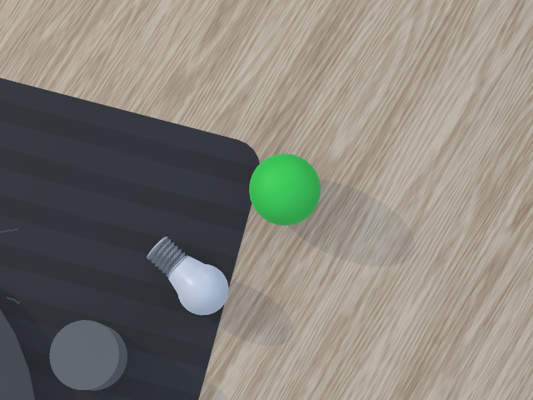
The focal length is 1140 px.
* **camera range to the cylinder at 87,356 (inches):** 23.6
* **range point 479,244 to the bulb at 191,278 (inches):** 6.5
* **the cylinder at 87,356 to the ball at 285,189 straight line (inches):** 5.4
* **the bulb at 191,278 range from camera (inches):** 24.3
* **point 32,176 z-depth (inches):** 25.7
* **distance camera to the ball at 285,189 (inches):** 24.1
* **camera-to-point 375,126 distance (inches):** 26.0
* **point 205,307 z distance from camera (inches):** 24.3
